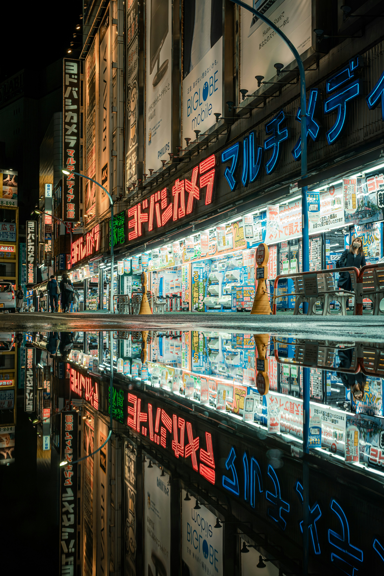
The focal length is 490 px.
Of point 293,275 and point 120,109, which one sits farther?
point 120,109

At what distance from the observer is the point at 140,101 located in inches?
1054

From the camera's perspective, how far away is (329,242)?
15.0 m

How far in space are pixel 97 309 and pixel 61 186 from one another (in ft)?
50.4

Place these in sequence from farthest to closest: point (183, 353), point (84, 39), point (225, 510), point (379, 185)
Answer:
point (84, 39) > point (379, 185) > point (183, 353) > point (225, 510)

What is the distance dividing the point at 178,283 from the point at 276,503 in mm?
25960

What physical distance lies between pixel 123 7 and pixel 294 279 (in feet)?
88.6

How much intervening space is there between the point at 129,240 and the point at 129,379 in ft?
86.3

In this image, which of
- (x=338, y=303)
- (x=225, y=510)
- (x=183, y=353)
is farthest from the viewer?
(x=338, y=303)

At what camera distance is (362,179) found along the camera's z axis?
1198 centimetres

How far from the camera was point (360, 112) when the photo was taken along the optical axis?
10664mm

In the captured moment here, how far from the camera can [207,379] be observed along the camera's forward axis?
123 inches

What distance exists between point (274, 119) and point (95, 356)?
37.2ft

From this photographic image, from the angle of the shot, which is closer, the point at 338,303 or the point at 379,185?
the point at 379,185

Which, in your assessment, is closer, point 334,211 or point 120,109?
point 334,211

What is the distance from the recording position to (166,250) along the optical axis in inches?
996

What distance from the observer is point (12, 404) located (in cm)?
217

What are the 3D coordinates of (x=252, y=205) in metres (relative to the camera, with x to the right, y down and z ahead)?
(1.86, -2.54, 14.91)

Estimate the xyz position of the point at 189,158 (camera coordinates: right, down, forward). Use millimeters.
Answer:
(-130, -5698, 21438)

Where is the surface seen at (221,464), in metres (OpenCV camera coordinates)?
(0.08, 0.48, 1.32)

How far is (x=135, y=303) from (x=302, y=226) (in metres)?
14.5

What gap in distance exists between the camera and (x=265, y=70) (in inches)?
570

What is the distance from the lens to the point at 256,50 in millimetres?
14969
